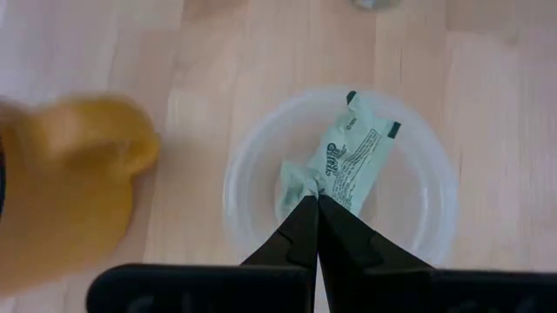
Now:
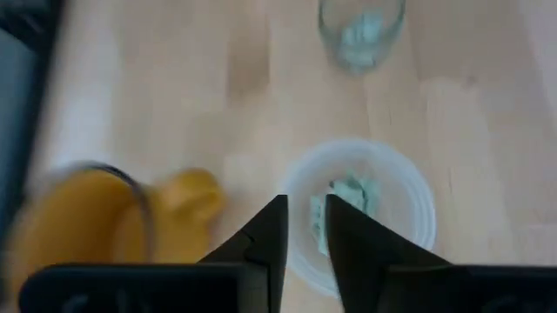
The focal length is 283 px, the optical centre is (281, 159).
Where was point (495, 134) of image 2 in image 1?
[527, 114]
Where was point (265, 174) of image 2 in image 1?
[224, 123]
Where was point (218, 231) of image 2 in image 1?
[149, 192]
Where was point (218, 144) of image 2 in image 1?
[162, 73]
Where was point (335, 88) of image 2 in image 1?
[334, 20]
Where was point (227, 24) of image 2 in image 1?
out of view
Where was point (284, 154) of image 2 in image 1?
[252, 99]
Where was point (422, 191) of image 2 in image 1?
[443, 176]
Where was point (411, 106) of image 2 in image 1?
[429, 61]
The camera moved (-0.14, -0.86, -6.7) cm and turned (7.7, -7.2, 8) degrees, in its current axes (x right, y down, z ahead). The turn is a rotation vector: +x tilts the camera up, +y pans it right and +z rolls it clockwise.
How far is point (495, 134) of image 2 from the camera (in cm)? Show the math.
Same point in image 1: (527, 114)
Lens distortion: small
Without the rotation = (527, 114) rotated by (-7.7, 7.2, -8) degrees = (583, 109)
Parallax in x = 583 − 495 = 88 px
Pixels from centre = 583 − 281 = 302 px
Depth = (focal length × move right − pixels from centre × move ahead) / parallax = (283 × (-0.14) − 302 × (-6.7)) / 88 = (-39.62 − (-2023.4)) / 88 = 1983.78 / 88 = 22.5 cm
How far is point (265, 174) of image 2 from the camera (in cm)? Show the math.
Same point in image 1: (224, 123)
Lens distortion: small
Without the rotation = (224, 123) rotated by (-7.7, 7.2, -8) degrees = (259, 167)
Parallax in y = 167 − 174 = -7 px, too small to triangulate
Estimated depth ≈ 26.4 cm
